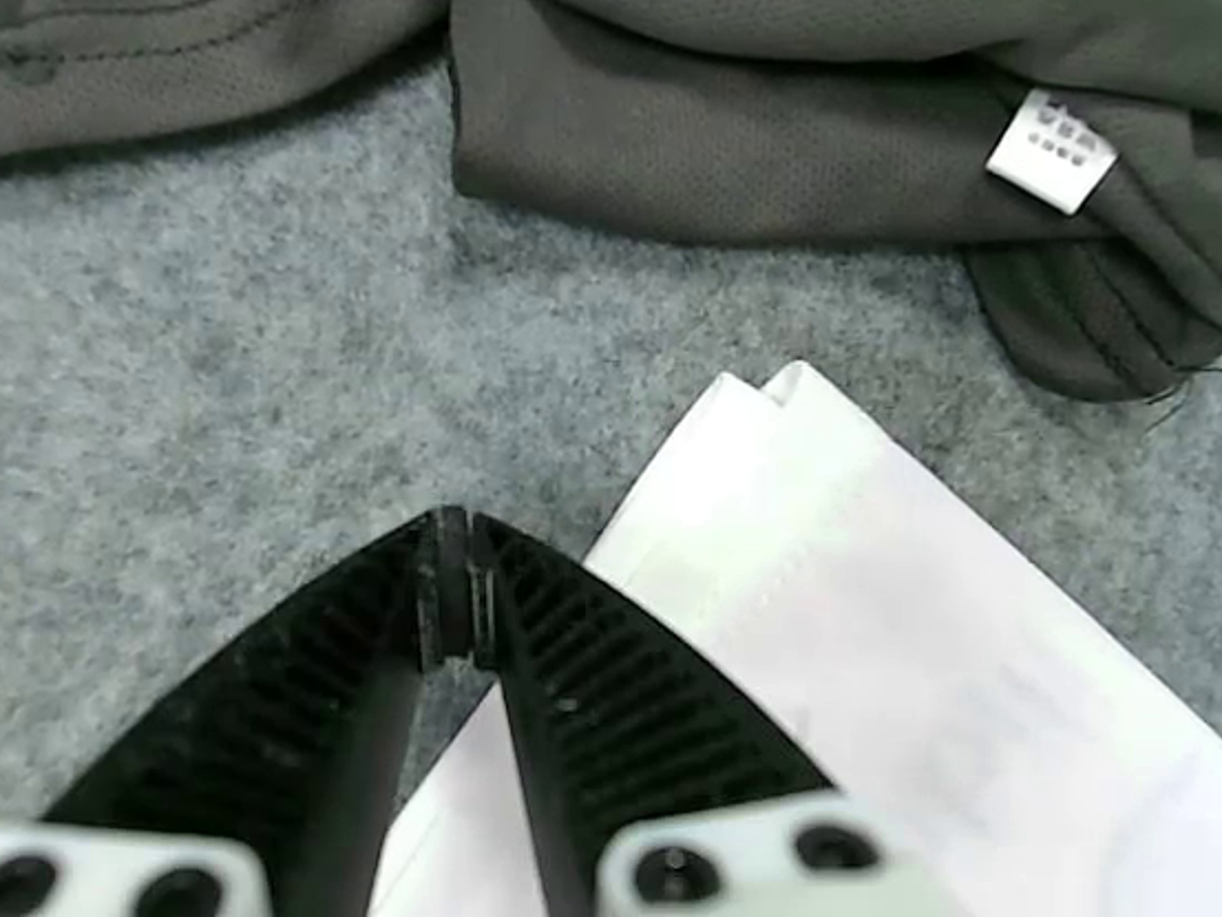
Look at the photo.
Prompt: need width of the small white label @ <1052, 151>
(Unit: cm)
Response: 1.4 cm

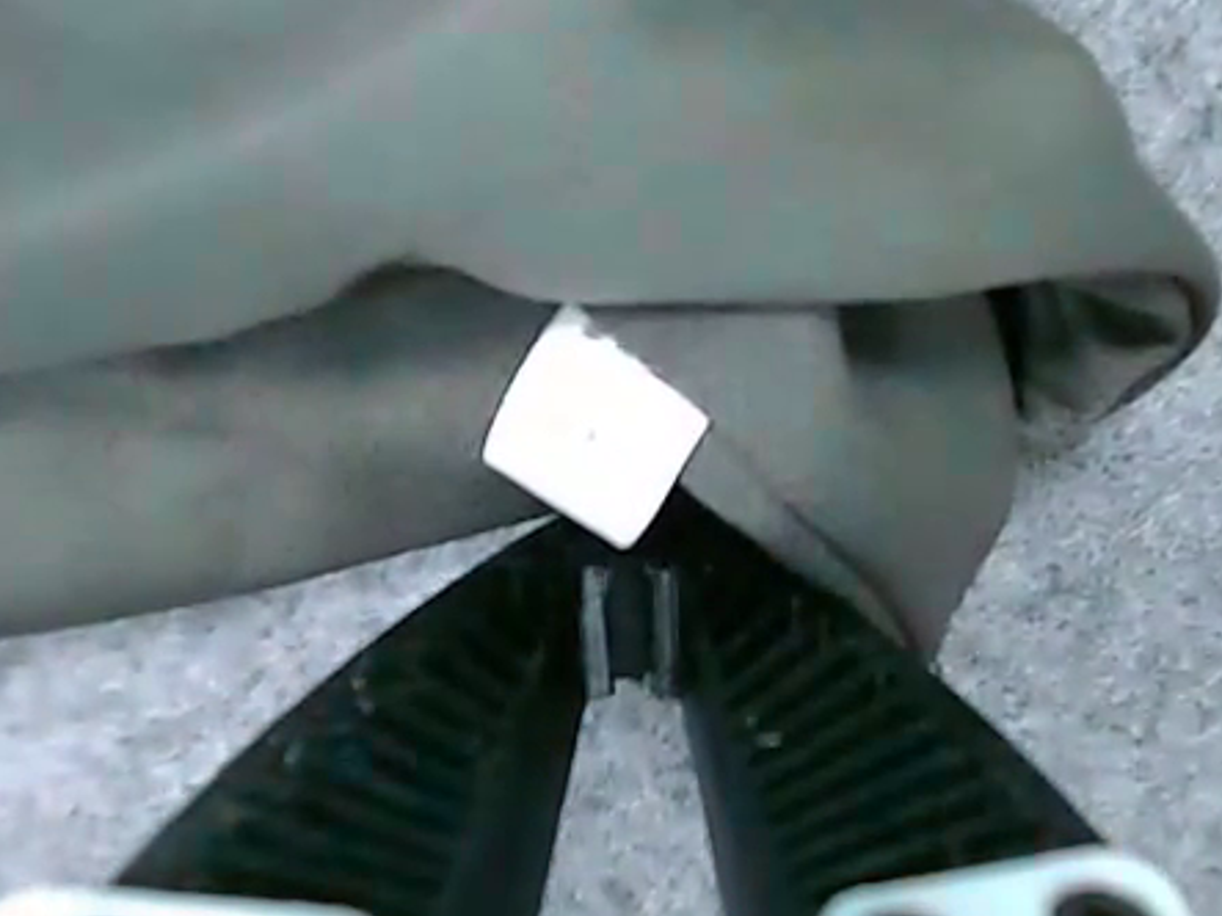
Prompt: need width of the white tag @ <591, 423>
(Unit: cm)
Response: 2.1 cm

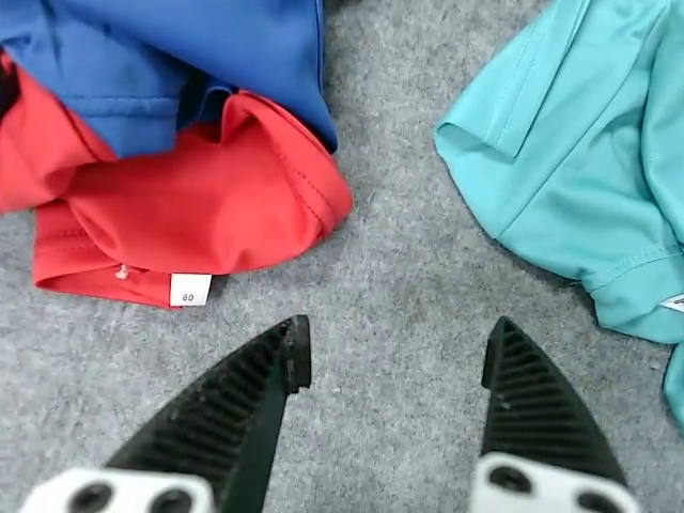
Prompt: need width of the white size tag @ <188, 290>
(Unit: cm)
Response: 1.5 cm

